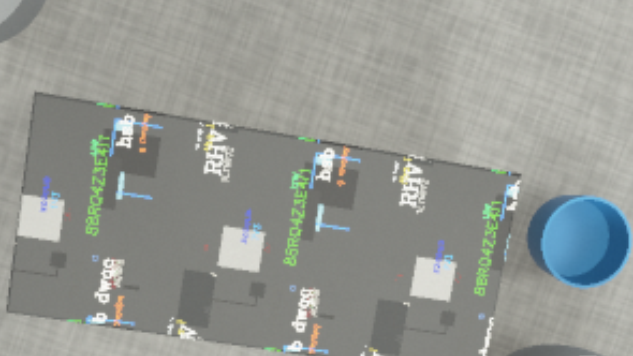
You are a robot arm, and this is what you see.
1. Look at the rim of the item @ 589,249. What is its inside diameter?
1.1 inches.
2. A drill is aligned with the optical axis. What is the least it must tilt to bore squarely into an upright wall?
86 deg.
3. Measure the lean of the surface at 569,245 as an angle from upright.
90 deg.
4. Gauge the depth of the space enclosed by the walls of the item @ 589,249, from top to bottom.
0.6 inches.
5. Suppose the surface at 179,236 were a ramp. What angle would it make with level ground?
0 deg.
